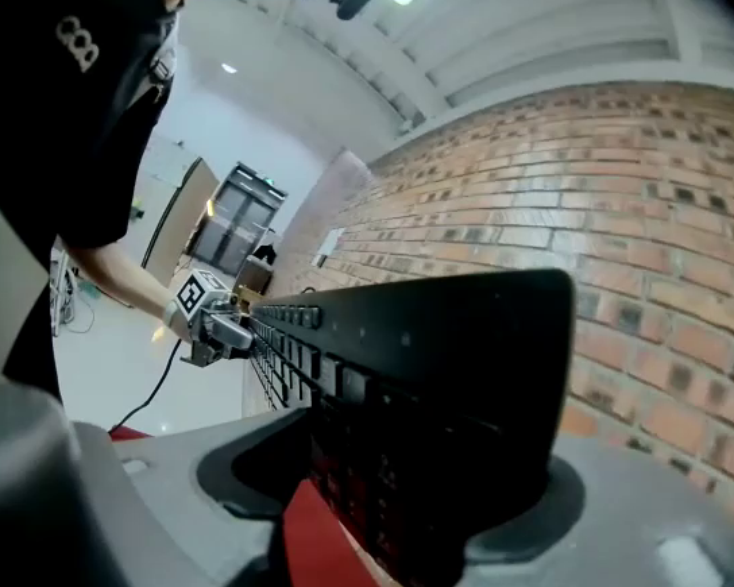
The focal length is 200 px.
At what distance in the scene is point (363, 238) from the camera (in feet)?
3.375

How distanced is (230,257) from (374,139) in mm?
4066

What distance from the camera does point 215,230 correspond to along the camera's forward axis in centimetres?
392.4

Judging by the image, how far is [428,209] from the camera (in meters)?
0.707

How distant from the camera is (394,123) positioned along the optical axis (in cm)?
150.7

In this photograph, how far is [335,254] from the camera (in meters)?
1.251

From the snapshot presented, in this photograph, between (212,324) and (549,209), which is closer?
(212,324)

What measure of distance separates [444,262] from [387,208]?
574 mm

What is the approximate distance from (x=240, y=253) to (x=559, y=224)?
16.933 ft

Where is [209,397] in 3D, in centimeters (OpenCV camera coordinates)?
(-140.9, 88.1, 143.6)

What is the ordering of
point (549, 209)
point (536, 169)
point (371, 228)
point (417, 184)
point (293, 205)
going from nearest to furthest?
point (549, 209) → point (536, 169) → point (417, 184) → point (371, 228) → point (293, 205)

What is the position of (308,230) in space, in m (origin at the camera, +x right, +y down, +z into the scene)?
(-0.709, -0.767, 2.397)

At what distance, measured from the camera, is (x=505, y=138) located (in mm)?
554

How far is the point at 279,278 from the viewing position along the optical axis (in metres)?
2.403

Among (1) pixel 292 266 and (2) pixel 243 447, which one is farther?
(1) pixel 292 266

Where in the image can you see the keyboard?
(422, 370)

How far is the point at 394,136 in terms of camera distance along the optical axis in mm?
1578

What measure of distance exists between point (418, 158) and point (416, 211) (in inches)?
19.20
